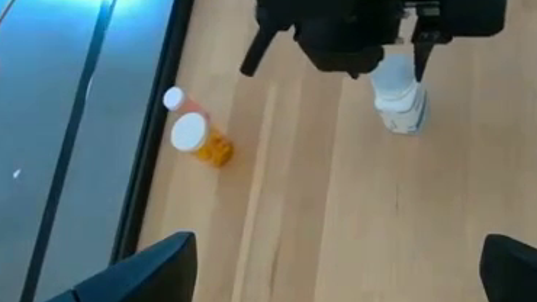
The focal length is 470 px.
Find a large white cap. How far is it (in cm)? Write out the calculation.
Position in the image: (190, 129)
Edge pixels: (190, 113), (190, 151)
Span in the image = 151 − 113 = 38 px
Physical span ≈ 4.4 cm
Depth = focal length × physical span ÷ span in the image = 470 × 4.4 ÷ 38 = 54.4 cm
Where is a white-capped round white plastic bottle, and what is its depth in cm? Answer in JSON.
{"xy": [399, 90], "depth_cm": 42.1}
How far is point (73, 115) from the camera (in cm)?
202.2
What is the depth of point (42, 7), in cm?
238.0
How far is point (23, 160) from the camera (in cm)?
205.8
